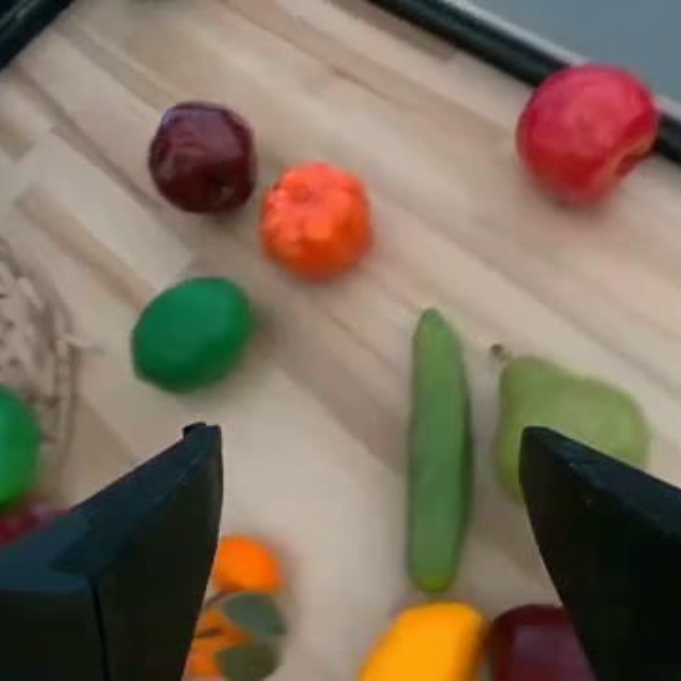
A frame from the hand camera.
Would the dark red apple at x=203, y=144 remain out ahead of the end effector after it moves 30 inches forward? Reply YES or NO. NO.
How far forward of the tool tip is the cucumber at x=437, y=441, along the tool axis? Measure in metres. 0.214
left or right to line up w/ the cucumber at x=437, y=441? right
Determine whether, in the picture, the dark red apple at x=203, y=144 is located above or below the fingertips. Above.
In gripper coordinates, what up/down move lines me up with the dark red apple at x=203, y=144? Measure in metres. 0.038 up
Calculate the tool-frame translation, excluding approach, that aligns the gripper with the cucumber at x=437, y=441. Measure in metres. 0.056 right and 0.119 down
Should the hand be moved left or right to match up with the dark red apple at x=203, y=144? left
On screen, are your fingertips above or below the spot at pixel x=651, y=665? Above.
